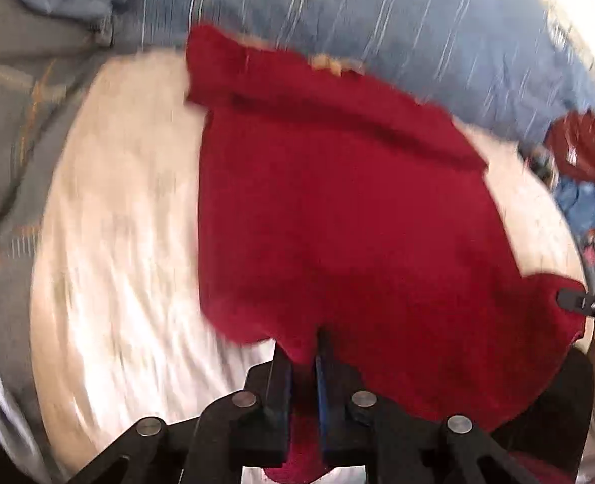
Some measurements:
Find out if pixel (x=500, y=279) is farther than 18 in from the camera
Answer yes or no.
No.

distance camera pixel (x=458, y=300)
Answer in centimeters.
The depth is 20.8 cm.

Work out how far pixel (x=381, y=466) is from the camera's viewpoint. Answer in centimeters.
About 4.8 cm from the camera.

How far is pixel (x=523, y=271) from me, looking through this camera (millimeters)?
It's 310 mm away.

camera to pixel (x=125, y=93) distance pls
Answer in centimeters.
That's 24.1 cm.

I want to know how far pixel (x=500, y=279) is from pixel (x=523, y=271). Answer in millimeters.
Looks like 106 mm.

